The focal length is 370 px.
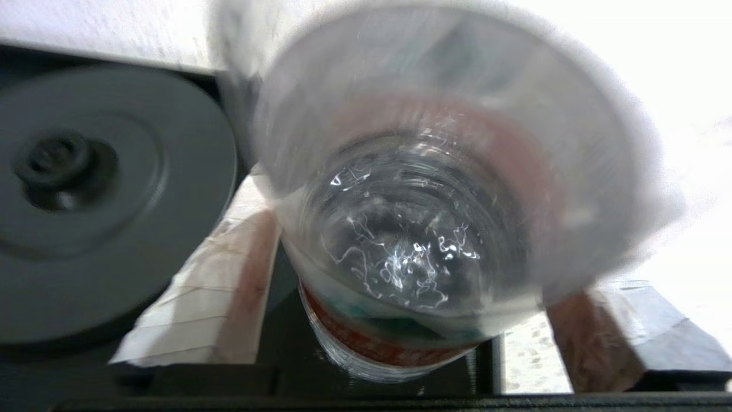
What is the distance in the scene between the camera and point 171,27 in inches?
9.66

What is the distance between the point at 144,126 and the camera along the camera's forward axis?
17.5 cm

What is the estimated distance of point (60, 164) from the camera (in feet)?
0.499

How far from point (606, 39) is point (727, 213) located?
0.474 ft

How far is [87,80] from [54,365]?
13.9 cm

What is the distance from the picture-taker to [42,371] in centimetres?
14.1

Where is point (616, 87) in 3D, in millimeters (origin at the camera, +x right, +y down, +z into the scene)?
(159, -78, 230)

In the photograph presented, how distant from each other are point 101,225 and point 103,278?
23 mm

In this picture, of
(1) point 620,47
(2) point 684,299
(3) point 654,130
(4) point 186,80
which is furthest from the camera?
(1) point 620,47

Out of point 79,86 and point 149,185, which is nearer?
point 149,185

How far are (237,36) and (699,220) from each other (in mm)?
283

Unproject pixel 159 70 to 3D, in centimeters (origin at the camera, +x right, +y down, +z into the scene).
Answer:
(-11.4, -7.7, 19.8)

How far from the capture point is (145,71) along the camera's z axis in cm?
19.5

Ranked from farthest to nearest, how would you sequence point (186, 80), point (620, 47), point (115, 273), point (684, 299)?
point (620, 47) → point (186, 80) → point (684, 299) → point (115, 273)

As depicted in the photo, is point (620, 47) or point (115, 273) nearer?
point (115, 273)

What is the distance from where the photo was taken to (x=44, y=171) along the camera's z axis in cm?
15.1

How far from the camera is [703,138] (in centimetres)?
22.0

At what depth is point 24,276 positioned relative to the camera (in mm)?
141

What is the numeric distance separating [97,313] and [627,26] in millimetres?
372

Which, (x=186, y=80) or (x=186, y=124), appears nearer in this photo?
(x=186, y=124)

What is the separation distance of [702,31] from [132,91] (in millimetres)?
391

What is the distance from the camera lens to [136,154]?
0.166 m

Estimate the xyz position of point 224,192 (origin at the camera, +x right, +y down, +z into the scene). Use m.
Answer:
(-0.063, -0.008, 0.161)
